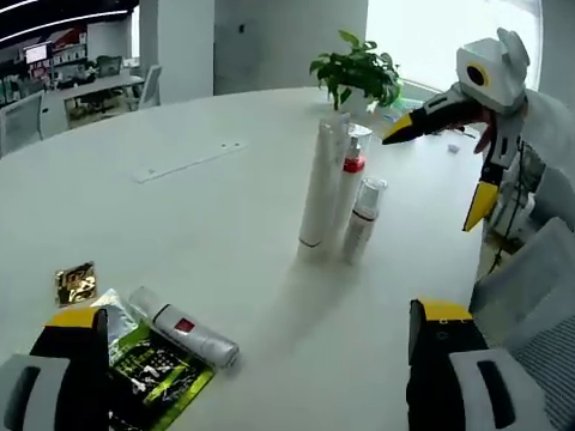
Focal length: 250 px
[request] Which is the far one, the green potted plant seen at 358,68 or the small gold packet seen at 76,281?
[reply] The green potted plant.
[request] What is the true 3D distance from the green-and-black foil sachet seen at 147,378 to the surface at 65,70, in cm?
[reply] 584.1 cm.
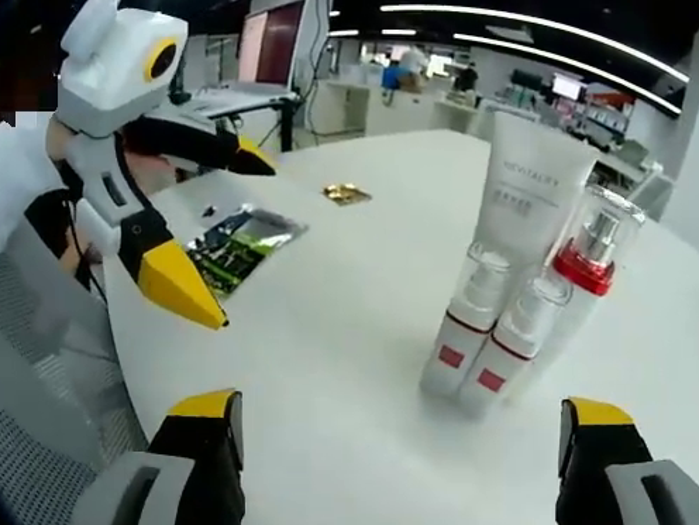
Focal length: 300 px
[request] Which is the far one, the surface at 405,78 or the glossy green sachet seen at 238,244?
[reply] The surface at 405,78.
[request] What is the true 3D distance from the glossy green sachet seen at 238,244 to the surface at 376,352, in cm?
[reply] 21.2 cm.
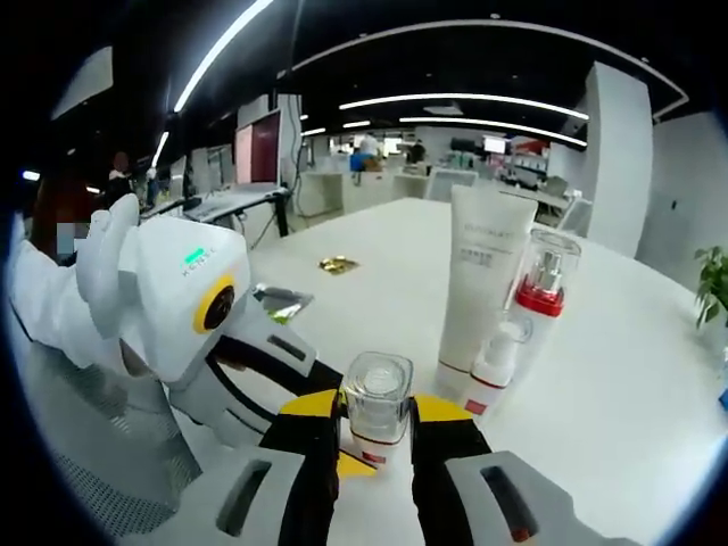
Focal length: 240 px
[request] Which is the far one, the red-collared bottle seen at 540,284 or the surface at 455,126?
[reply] The surface at 455,126.
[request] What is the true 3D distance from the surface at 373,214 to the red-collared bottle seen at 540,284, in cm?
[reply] 74.6 cm.
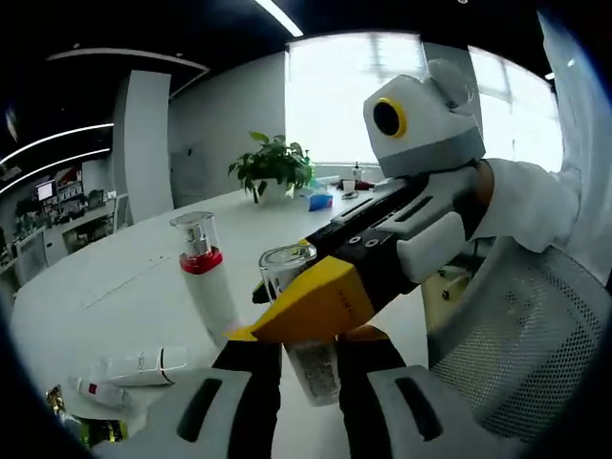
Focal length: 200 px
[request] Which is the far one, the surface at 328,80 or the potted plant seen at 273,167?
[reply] The surface at 328,80.
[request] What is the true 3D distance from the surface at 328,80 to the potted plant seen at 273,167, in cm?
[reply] 191.7 cm.
